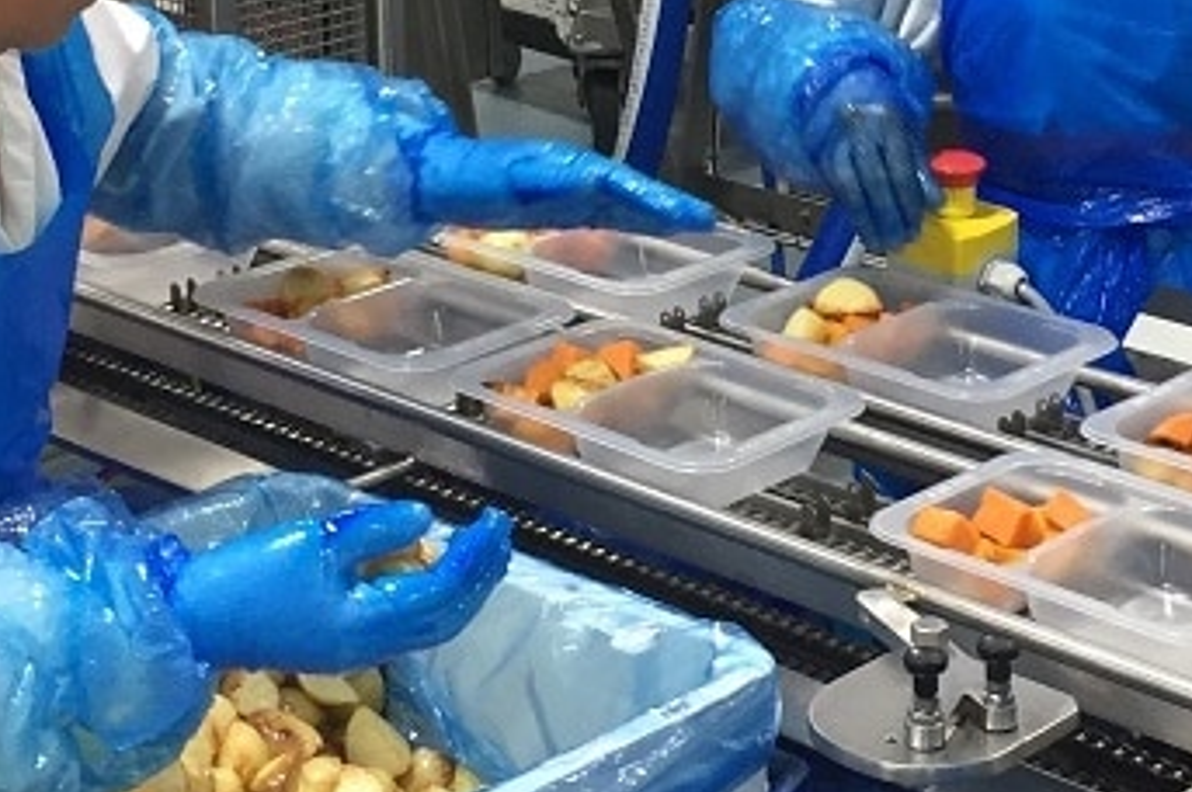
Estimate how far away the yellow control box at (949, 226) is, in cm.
182.5
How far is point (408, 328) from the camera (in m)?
1.81
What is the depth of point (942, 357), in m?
1.73
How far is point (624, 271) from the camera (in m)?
1.87
